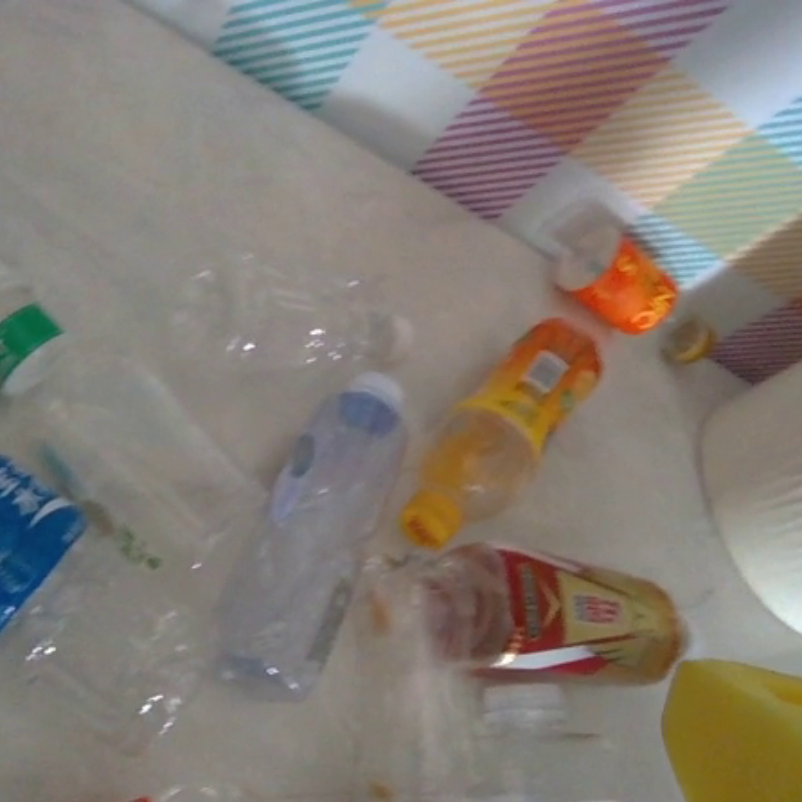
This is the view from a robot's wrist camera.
**Question:** is the orange bottle at (488,448) less than 8.1 cm across
Return a boolean.
**Answer:** True

**Question:** In image coordinates, is the orange bottle at (488,448) located right or left of the blue-capped bottle at (285,603)?
**Answer:** right

**Question:** At a 2.7 cm opening, is the blue-capped bottle at (285,603) narrow enough for the gripper fingers? Return a boolean.
**Answer:** False

**Question:** In image coordinates, must the blue-capped bottle at (285,603) move up or down to reach the orange bottle at (488,448)?
**Answer:** up

